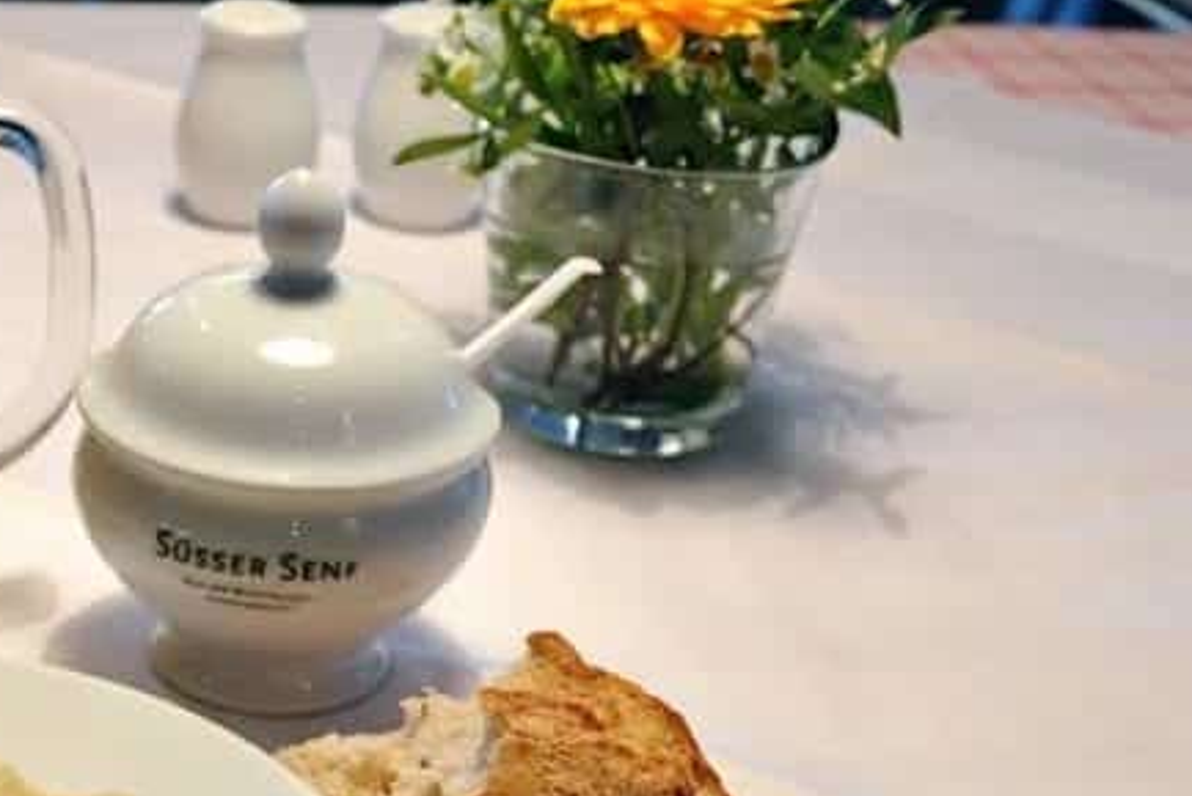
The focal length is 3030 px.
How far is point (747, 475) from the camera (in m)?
0.785
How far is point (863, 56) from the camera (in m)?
0.748
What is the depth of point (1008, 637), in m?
0.712
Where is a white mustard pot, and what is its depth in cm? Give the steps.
Pixel: (290, 464)
Edge pixels: (221, 706), (339, 199)
Span in the image = sqrt((339 - 221)**2 + (706 - 199)**2) = 521 px
Actual span ~ 10.8 cm
Depth = focal length * actual span / span in the image = 3030 * 10.8 / 521 = 62.8 cm
